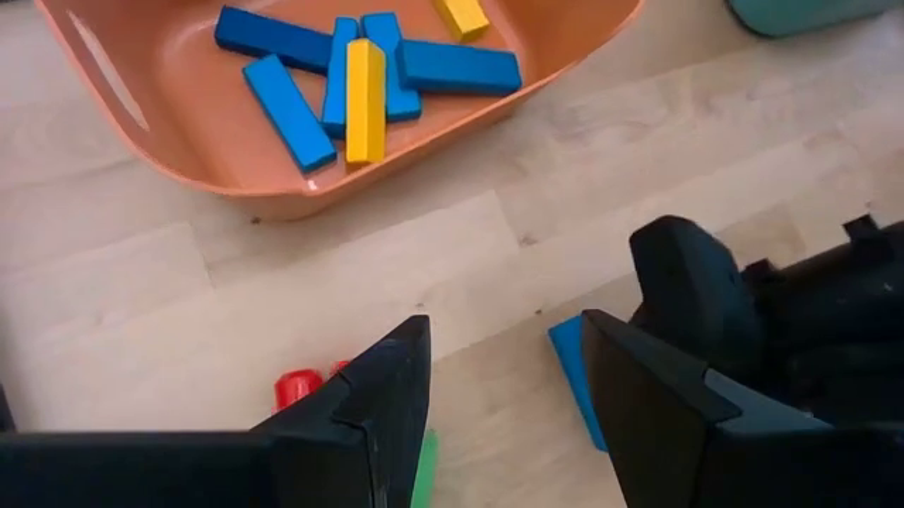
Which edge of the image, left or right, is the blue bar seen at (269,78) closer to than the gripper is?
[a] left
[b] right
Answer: [a] left
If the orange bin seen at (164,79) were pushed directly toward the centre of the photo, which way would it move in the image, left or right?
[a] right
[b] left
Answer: [a] right
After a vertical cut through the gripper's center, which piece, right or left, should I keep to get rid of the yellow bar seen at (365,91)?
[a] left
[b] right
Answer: [b] right
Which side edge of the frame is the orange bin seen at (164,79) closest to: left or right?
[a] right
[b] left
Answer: [b] left
